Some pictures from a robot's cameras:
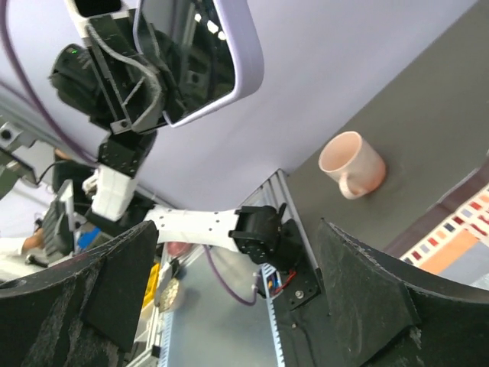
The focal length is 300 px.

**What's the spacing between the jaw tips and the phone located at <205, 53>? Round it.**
Close to 8 cm.

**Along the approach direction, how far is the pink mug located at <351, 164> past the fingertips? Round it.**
That'd be 26 cm.

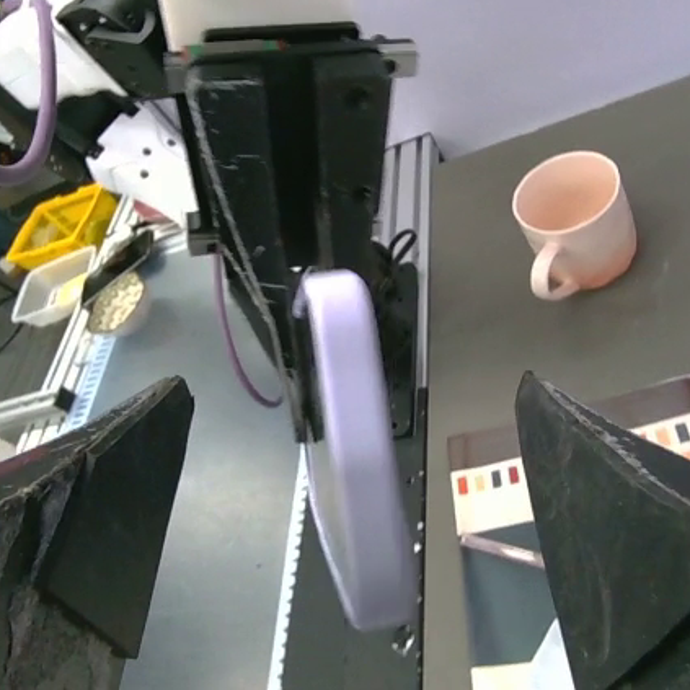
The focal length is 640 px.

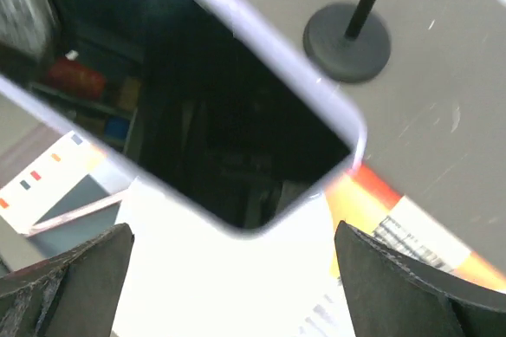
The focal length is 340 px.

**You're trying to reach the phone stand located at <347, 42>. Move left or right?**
The answer is right.

